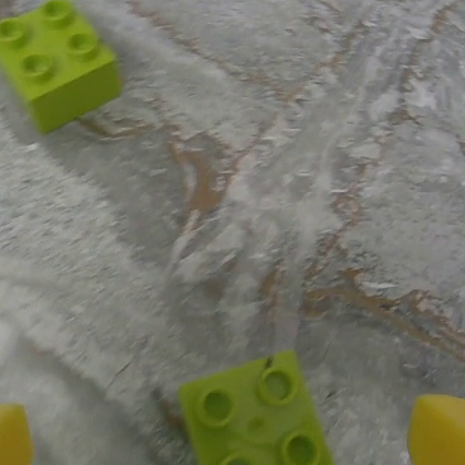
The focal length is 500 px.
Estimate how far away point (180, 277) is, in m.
0.153
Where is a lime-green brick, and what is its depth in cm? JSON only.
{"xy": [258, 432], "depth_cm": 11.9}
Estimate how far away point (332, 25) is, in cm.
19.6
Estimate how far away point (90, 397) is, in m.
0.138
